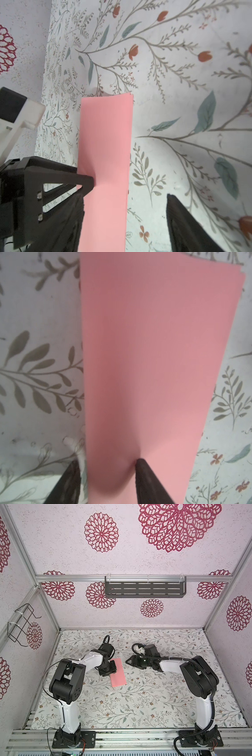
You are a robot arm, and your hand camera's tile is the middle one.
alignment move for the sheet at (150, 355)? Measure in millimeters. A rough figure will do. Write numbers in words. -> Right twenty-four millimetres and up sixty-four millimetres.
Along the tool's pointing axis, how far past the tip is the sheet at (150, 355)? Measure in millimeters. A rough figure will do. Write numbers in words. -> Seventeen millimetres.
